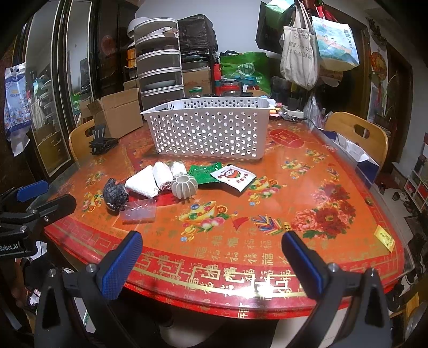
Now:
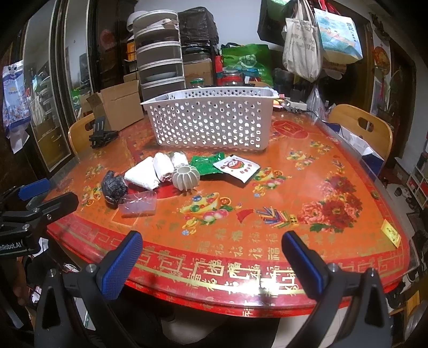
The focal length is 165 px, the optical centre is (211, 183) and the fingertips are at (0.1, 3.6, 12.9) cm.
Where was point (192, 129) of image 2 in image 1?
[190, 139]
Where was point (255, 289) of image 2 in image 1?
[250, 292]
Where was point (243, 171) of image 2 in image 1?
[240, 180]
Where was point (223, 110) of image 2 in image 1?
[221, 121]
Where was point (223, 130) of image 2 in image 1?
[221, 140]
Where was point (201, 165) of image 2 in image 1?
[199, 174]
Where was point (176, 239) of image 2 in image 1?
[175, 245]
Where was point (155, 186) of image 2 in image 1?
[155, 194]
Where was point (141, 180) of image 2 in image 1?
[141, 188]
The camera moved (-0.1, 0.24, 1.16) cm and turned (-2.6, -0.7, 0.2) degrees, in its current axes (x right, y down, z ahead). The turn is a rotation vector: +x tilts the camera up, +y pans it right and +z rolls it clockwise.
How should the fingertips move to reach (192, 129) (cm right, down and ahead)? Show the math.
Same point in image 1: (190, 139)
Lens distortion: small
With the camera's turn undone = (190, 139) rotated by (2.6, 0.7, -0.2) degrees = (192, 131)
Parallax in y = 131 - 129 = 2 px, too small to triangulate
Depth by eye ≈ 34.2 cm
Right of the camera ≈ -4.1 cm
Down from the camera ≈ -11.7 cm
Offset = (right, down, depth) - fingertips = (-4.1, -11.7, 34.2) - (0.1, 3.6, 12.9) = (-4.2, -15.3, 21.3) cm
Between the fingers? no
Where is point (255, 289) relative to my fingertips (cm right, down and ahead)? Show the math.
Same point in image 1: (250, 292)
Lens distortion: too large to triangulate
Depth by eye ≈ 13.7 cm
Right of the camera ≈ 4.5 cm
Down from the camera ≈ 10.6 cm
Offset = (right, down, depth) - fingertips = (4.5, 10.6, 13.7) - (0.1, 3.6, 12.9) = (4.4, 7.0, 0.8) cm
Between the fingers? no
